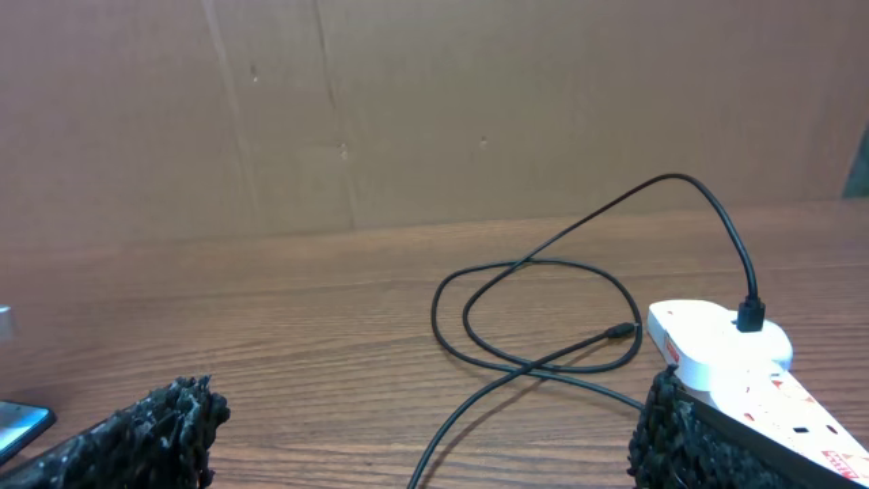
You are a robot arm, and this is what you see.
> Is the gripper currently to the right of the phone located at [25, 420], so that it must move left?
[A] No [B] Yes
[B]
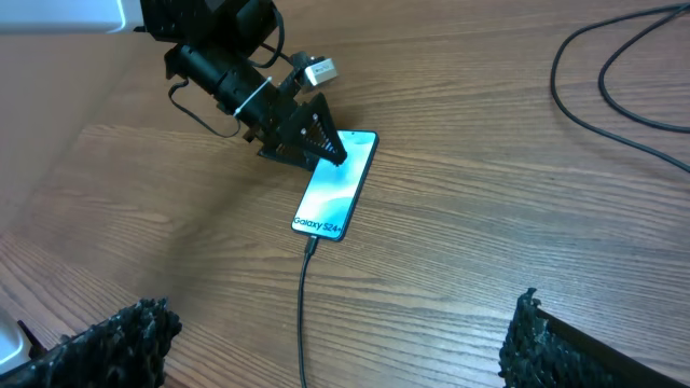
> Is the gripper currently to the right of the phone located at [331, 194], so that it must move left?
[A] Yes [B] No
[A]
